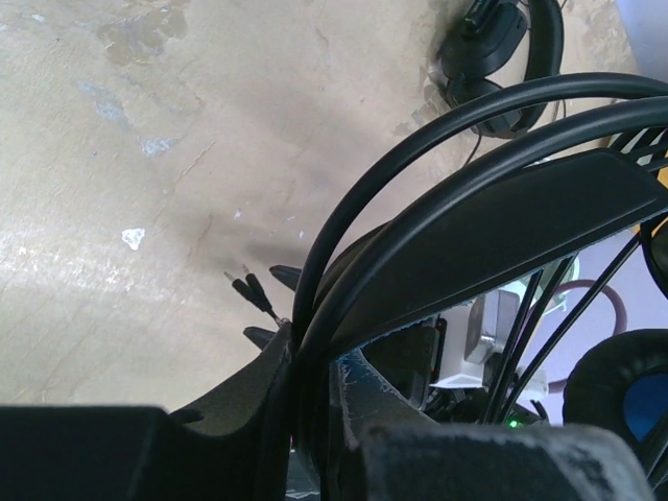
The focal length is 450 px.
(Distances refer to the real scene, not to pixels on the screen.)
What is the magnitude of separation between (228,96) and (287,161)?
0.251 feet

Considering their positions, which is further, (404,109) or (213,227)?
(404,109)

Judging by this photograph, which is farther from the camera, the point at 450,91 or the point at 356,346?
the point at 450,91

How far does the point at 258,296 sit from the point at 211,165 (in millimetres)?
134

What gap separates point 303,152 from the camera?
402 millimetres

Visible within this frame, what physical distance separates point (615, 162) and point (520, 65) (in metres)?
0.500

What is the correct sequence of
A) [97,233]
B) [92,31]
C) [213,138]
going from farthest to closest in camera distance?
1. [213,138]
2. [97,233]
3. [92,31]

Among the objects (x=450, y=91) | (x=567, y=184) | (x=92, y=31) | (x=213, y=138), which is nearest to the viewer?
(x=567, y=184)

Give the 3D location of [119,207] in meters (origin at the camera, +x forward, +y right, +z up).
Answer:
(0.326, -0.155, 0.031)

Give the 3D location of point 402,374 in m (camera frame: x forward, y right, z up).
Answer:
(0.297, 0.046, -0.082)

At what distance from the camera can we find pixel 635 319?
0.792 m

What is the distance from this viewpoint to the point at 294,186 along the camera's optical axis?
409 millimetres

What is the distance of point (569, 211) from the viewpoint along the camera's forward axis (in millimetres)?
106

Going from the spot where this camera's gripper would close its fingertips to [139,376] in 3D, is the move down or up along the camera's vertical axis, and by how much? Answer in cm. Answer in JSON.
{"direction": "down", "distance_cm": 8.1}

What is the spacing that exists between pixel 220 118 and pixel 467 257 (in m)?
0.286

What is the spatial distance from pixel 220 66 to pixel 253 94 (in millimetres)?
32

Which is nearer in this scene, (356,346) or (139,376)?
(356,346)

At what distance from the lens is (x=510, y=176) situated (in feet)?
0.379

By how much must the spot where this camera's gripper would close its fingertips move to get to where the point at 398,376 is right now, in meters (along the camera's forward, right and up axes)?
(0.149, 0.047, -0.057)

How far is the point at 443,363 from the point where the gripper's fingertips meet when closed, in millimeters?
195

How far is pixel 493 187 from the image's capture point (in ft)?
0.378

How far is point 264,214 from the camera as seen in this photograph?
1.315 feet

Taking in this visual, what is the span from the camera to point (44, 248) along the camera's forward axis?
307 millimetres

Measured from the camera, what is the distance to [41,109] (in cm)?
27.8

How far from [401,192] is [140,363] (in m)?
0.316

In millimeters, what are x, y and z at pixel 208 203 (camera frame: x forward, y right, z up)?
(365, -101, 38)

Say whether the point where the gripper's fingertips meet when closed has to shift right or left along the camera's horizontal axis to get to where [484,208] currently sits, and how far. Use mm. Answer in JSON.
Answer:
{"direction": "right", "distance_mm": 43}
